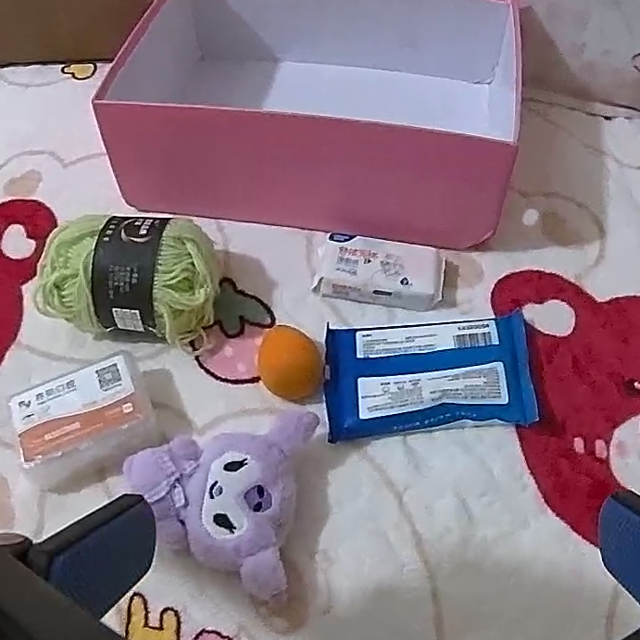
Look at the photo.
If the blue wipes packet near (432, 382) tows the purple plush behind it, which way is the pair heading in the image, right or left?
right
Which way, right or left, is the correct direction to pan the camera to centre the green yarn ball near (126, 277)?
left
Were the photo printed and hung upside down on a wall, which of the purple plush or the blue wipes packet near (432, 382) would be seen nearer the floor?
the blue wipes packet
From the camera's view, the blue wipes packet near (432, 382) is not on which side of the purple plush: left or right?
left
